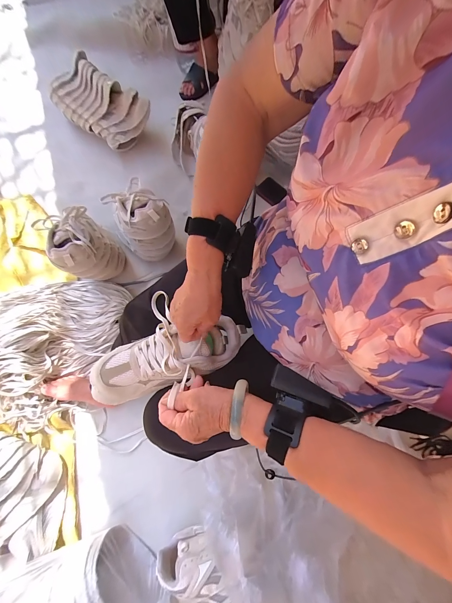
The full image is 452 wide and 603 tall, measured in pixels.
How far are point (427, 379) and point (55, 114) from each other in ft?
4.746

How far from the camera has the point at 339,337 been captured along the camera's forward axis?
225 millimetres

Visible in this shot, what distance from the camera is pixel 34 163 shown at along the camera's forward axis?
0.993 meters

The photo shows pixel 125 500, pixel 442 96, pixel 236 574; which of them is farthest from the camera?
pixel 125 500

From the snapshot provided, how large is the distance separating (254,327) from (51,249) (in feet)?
1.745

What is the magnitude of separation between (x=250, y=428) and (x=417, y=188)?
0.836 feet

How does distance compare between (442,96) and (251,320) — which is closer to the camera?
(442,96)

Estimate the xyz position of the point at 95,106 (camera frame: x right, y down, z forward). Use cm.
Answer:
(-49.7, -74.1, 94.2)

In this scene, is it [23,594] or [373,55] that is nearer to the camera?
[373,55]

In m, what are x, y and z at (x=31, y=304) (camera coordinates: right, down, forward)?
(-0.579, 0.010, 0.738)

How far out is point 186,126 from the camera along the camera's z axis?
2.930 feet

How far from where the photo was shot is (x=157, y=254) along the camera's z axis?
2.528ft

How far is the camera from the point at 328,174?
0.663 ft

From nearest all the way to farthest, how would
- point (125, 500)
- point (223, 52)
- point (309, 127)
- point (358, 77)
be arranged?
point (358, 77) → point (309, 127) → point (125, 500) → point (223, 52)

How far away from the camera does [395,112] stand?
0.538 ft

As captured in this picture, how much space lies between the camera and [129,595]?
544mm

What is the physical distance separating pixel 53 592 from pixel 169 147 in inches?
54.28

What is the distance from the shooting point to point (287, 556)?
0.577 m

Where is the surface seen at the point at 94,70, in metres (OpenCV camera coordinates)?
(-0.493, -0.862, 0.926)

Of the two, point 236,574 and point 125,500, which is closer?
point 236,574

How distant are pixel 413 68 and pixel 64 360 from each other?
0.907m

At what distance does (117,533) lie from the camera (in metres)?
0.619

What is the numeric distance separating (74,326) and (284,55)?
80.4 cm
